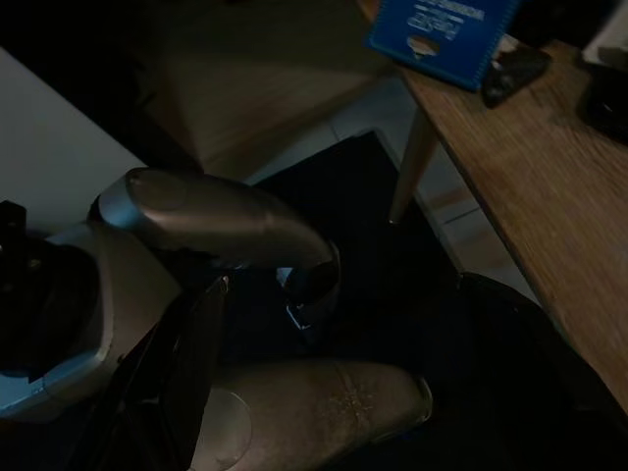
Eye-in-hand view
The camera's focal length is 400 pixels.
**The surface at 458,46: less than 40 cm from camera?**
Yes.

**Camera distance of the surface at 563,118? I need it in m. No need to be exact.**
0.18

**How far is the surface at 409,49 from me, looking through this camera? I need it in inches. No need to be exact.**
8

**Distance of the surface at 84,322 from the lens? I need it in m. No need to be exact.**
0.25

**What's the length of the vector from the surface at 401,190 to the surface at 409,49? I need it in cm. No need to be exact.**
54

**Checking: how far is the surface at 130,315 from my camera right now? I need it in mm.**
266

